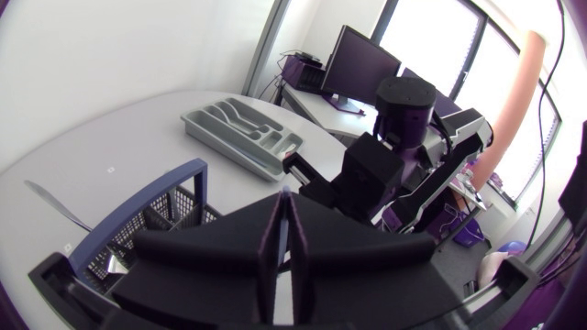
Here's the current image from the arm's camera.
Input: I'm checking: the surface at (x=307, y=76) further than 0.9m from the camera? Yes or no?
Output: Yes
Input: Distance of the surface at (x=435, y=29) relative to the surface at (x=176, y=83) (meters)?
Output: ~2.510m
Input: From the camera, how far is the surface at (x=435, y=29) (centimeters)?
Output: I'd say 156.8cm.
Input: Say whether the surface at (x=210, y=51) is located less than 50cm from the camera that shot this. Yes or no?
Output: No
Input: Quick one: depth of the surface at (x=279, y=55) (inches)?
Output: I'd say 65.7in.
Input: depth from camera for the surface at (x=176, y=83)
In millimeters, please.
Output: I'd say 819mm.
